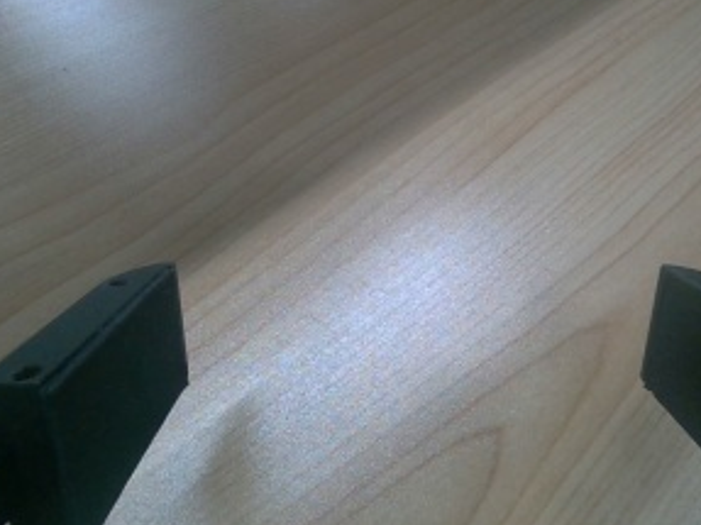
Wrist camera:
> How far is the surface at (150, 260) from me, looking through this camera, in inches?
approximately 5.6 in
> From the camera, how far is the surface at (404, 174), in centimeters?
approximately 15.6 cm
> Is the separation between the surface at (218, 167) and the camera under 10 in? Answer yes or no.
yes
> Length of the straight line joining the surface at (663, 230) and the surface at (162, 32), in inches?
approximately 7.0 in
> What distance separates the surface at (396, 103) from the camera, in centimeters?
approximately 17.2 cm
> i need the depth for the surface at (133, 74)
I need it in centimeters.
approximately 18.1 cm
